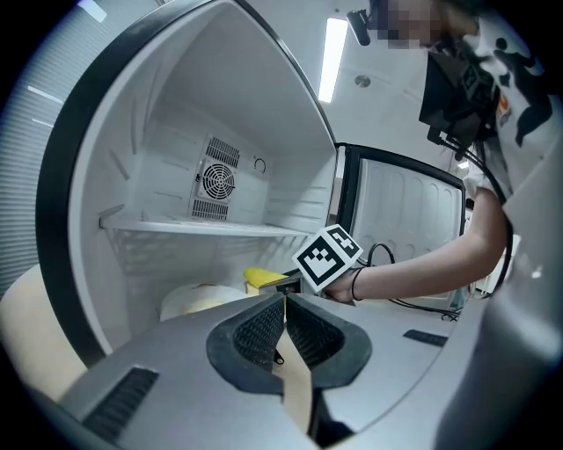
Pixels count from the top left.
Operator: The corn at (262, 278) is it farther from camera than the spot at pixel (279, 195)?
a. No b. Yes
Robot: a. No
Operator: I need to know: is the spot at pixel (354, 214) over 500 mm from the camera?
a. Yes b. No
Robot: b. No
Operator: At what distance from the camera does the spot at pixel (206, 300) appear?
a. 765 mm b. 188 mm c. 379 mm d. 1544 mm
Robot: b. 188 mm
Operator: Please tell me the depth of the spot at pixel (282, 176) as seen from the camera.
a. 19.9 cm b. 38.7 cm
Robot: b. 38.7 cm
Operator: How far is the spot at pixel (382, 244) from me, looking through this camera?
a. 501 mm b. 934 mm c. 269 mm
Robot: c. 269 mm
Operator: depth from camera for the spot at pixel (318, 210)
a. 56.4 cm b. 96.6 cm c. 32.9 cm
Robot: c. 32.9 cm
